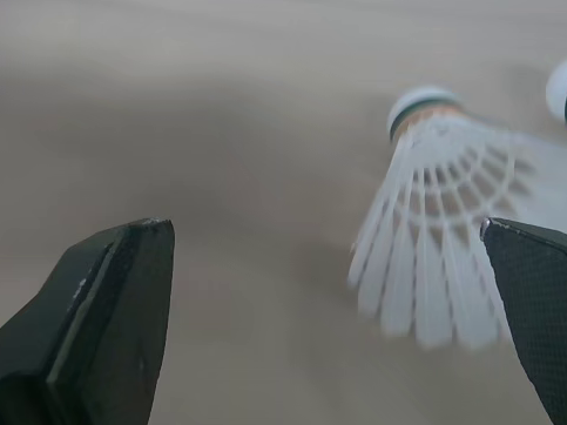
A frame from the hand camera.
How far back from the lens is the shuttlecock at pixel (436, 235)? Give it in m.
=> 0.136
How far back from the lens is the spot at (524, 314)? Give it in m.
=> 0.085
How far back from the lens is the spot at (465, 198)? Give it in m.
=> 0.140
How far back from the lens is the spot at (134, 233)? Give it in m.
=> 0.077
